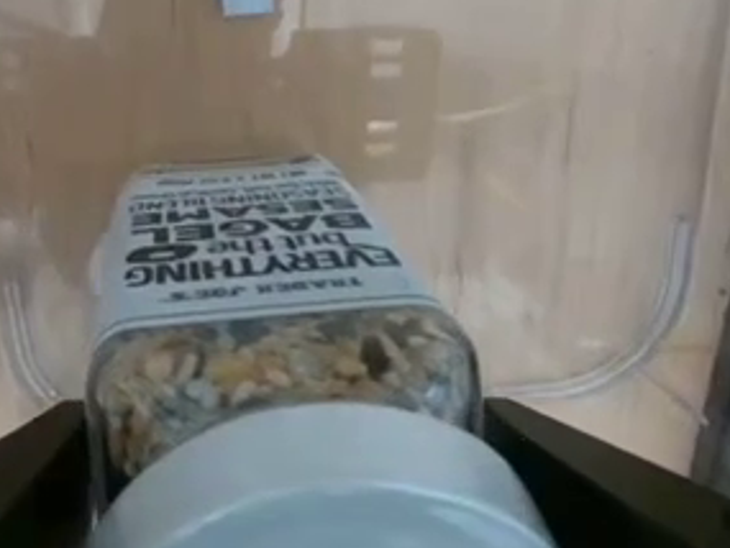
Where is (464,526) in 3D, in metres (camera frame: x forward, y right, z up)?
(0.067, 0.007, -0.020)

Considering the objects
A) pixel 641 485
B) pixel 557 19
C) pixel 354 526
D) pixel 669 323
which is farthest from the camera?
pixel 669 323

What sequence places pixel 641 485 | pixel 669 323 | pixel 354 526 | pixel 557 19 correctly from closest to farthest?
pixel 354 526
pixel 641 485
pixel 557 19
pixel 669 323

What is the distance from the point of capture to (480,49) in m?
0.173

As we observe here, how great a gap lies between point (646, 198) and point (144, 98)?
109mm

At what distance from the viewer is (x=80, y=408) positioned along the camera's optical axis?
96 millimetres

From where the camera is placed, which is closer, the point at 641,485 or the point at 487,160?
the point at 641,485

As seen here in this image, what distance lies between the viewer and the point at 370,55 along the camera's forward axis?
168 millimetres

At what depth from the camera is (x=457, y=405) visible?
85 millimetres

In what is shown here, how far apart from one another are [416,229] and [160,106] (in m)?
0.060

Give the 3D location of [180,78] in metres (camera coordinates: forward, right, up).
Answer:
(0.160, -0.036, 0.039)

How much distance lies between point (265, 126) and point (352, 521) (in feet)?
0.382

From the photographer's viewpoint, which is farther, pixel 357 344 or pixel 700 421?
pixel 700 421

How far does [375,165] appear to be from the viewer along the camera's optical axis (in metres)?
0.177

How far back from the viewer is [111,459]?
83 mm

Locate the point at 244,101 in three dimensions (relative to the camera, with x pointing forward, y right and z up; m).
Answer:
(0.165, -0.024, 0.035)

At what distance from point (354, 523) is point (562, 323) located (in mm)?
144

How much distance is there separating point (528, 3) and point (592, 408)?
9.6 cm

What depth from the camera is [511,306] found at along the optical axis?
0.196m

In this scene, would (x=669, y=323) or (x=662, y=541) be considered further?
(x=669, y=323)

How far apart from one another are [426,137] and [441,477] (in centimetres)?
11.8

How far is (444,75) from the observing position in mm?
173

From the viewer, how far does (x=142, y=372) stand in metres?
0.081
